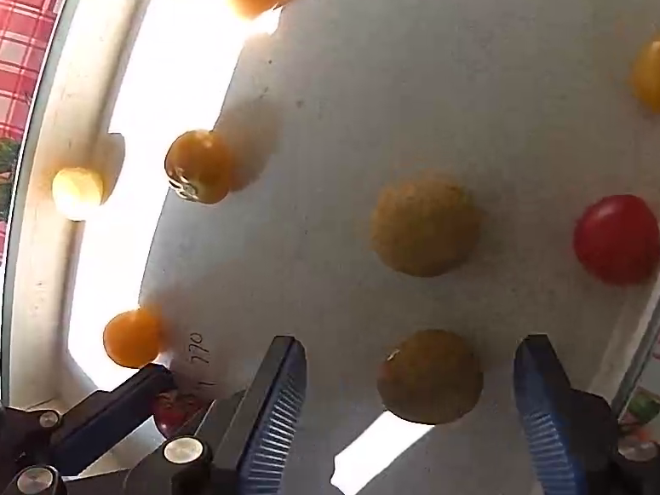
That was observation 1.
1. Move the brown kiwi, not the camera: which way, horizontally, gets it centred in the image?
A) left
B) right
A
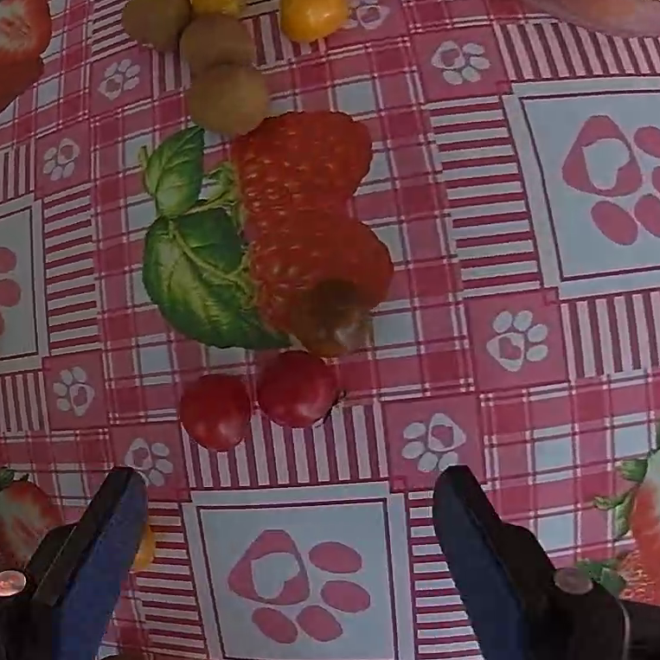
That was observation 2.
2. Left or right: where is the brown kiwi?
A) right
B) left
B
